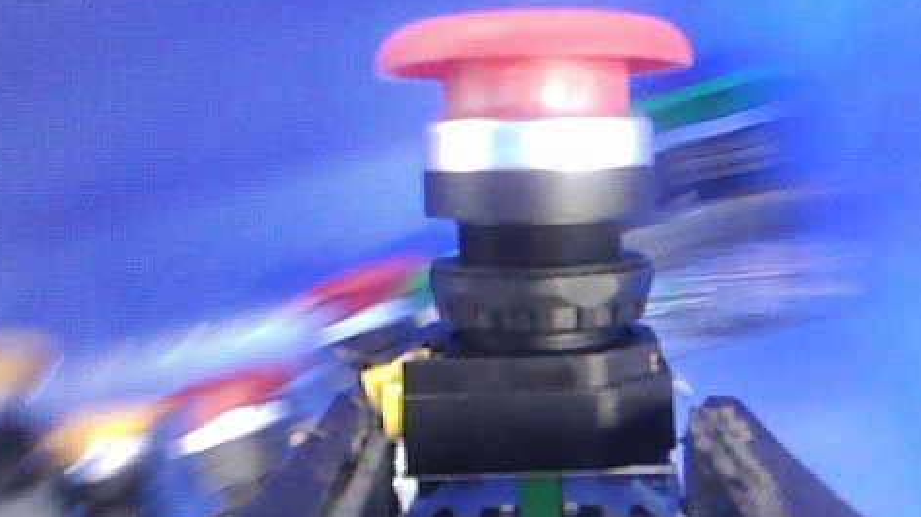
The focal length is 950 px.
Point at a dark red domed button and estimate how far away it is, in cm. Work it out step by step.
Pixel: (506, 63)
Opposite edges: (377, 64), (688, 64)
Apparent span = 688 − 377 = 311 px
Real span ≈ 3.7 cm
Depth = focal length × real span ÷ apparent span = 950 × 3.7 ÷ 311 = 11.3 cm
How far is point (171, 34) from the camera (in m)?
0.234
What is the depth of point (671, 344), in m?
0.320
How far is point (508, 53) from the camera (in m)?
0.104
